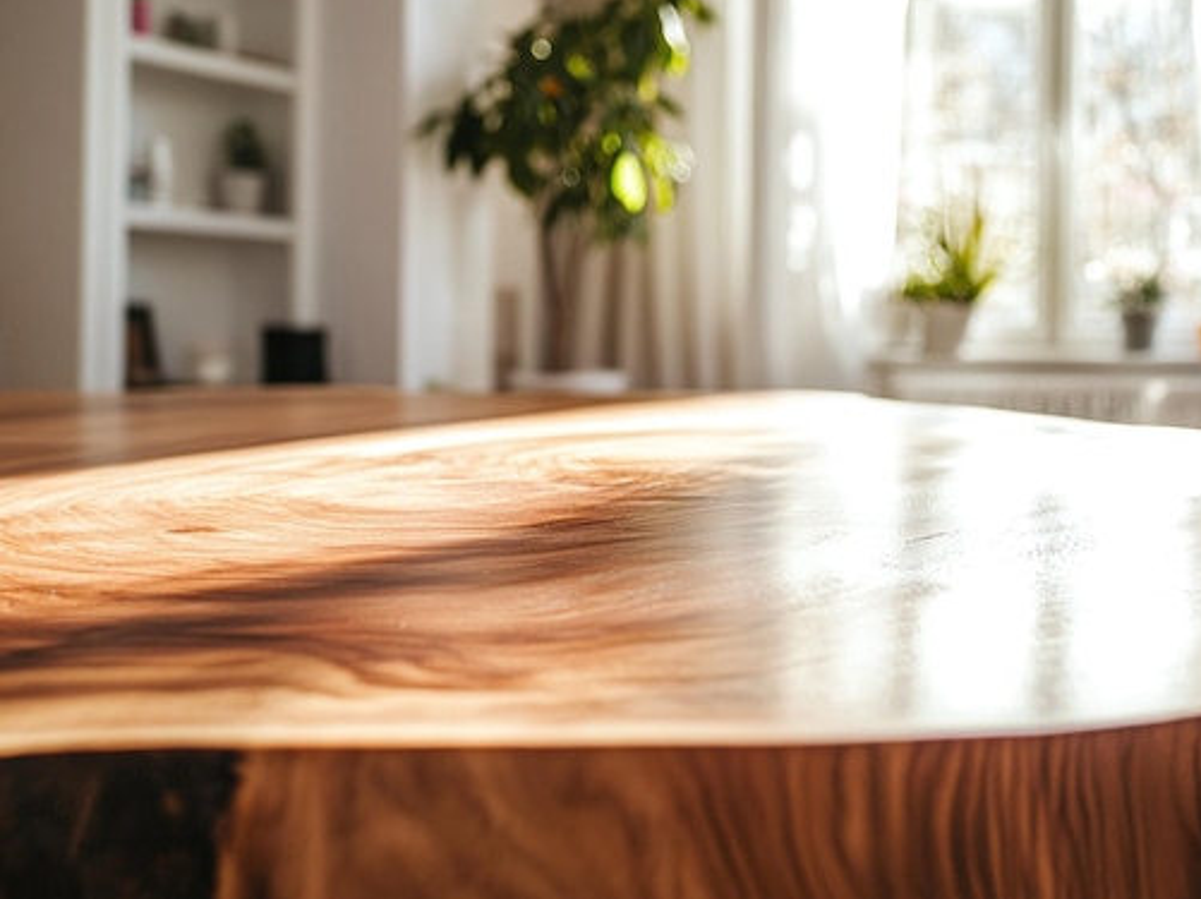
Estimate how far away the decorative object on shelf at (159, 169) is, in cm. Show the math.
Endpoints: (160, 134), (162, 204)
Real size ≈ 18.2 cm
Size in the image = √((162 - 160)² + (204 - 134)²) = 70 px
Focal length ≈ 1480 px
Distance = focal length · real size / size in the image = 1480 · 18.2 / 70 = 384.8 cm
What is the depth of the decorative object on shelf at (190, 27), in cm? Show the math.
Endpoints: (163, 23), (219, 35)
Real size ≈ 15.3 cm
Size in the image = √((219 - 163)² + (35 - 23)²) = 57 px
Distance = focal length · real size / size in the image = 1480 · 15.3 / 57 = 397.3 cm
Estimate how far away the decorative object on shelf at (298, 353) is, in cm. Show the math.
Endpoints: (262, 353), (326, 353)
Real size ≈ 17.0 cm
Size in the image = 326 - 262 = 64 px
Distance = focal length · real size / size in the image = 1480 · 17.0 / 64 = 393.1 cm
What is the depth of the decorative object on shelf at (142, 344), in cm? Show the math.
Endpoints: (145, 302), (144, 387)
Real size ≈ 22.1 cm
Size in the image = √((145 - 144)² + (387 - 302)²) = 85 px
Distance = focal length · real size / size in the image = 1480 · 22.1 / 85 = 384.8 cm
